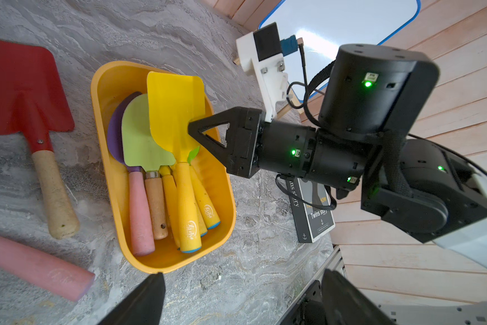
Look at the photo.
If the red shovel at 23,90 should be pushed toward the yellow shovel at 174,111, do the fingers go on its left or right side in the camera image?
Left.

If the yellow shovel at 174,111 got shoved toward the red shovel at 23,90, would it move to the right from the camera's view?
No.

